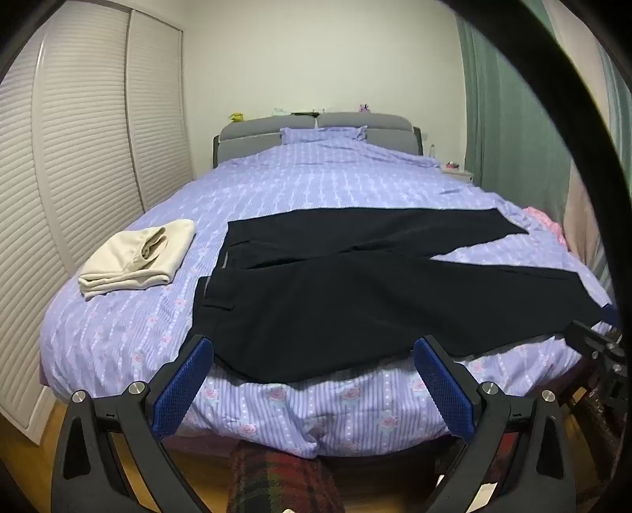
**Checking: how far is the folded cream cloth located at 138,257 from my camera right now? Use a full sentence.**
The folded cream cloth located at 138,257 lies at roughly 47.4 centimetres from the camera.

**Which lies at a shorter distance from the camera: the purple striped bed located at 316,182 or point 141,244? Use a full sentence.**
Of the two, the purple striped bed located at 316,182 and point 141,244, the one nearest the camera is point 141,244.

**i need the depth for point 267,282
Tell me briefly.**
The distance from the camera to point 267,282 is 41.7 centimetres.

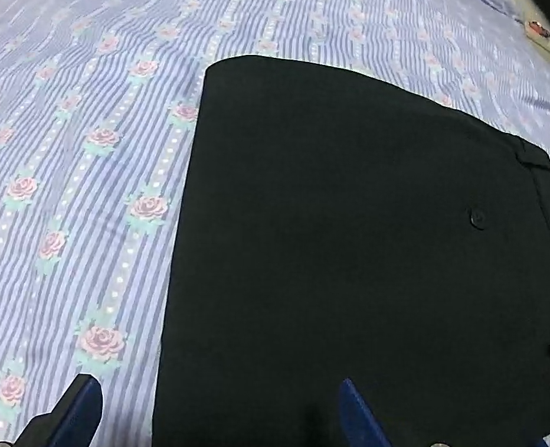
**Checking: how far is the folded black pants located at 360,267 from my camera right now? Use a full sentence.**
The folded black pants located at 360,267 lie at roughly 23.8 centimetres from the camera.

**Which lies at a shorter distance from the camera: the floral bedsheet located at 18,131 or point 379,88? Use a full sentence.**
Of the two, the floral bedsheet located at 18,131 and point 379,88, the one nearest the camera is the floral bedsheet located at 18,131.

**i need the depth for point 409,42
Tell me briefly.**
The distance from the camera to point 409,42 is 47.6 centimetres.

